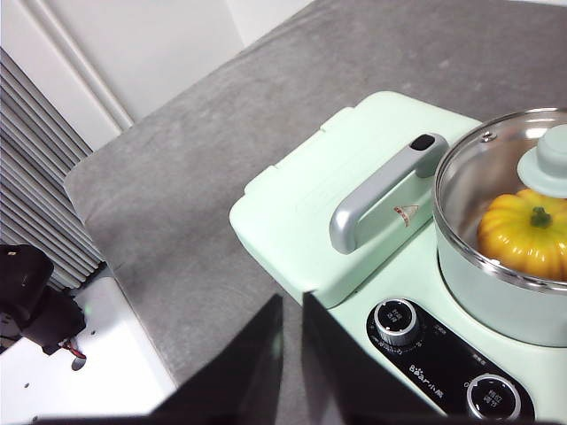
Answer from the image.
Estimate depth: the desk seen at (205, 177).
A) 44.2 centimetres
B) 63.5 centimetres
B)
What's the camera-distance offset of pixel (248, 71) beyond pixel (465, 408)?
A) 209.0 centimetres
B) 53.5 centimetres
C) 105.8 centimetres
B)
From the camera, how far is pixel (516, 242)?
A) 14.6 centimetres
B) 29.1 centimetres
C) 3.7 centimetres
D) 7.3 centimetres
B)
